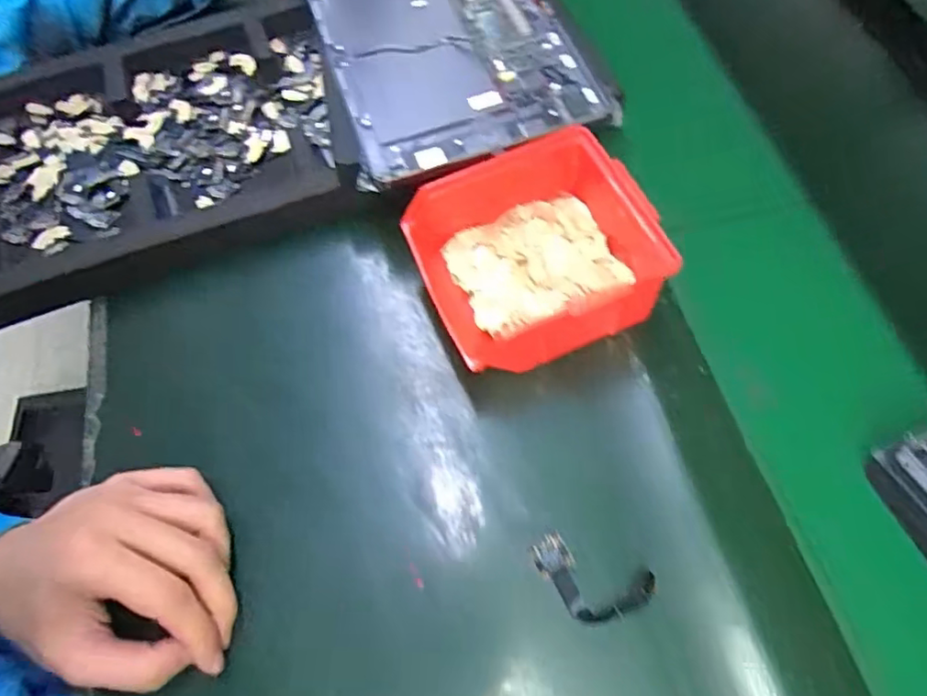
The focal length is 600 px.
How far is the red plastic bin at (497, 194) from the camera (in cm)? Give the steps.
Endpoints: (430, 299), (653, 204)
Actual size ≈ 15.5 cm
Size in pixels = √((653 - 430)² + (299 - 204)²) = 242 px
Depth = focal length × actual size / size in pixels = 600 × 15.5 / 242 = 38.4 cm
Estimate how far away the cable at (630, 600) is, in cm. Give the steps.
Endpoints: (531, 548), (653, 595)
Actual size ≈ 7.1 cm
Size in pixels = √((653 - 531)² + (595 - 548)²) = 131 px
Depth = focal length × actual size / size in pixels = 600 × 7.1 / 131 = 32.5 cm
